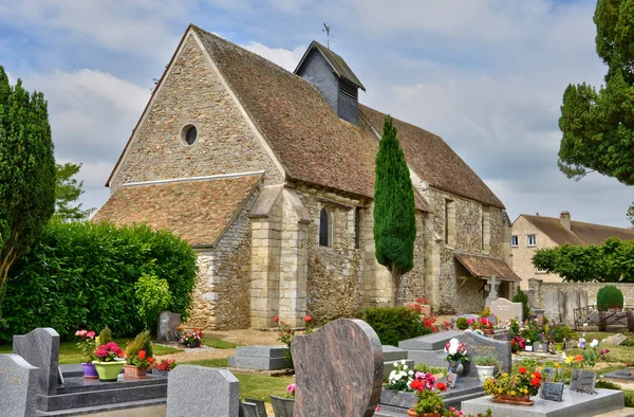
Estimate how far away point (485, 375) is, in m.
11.109
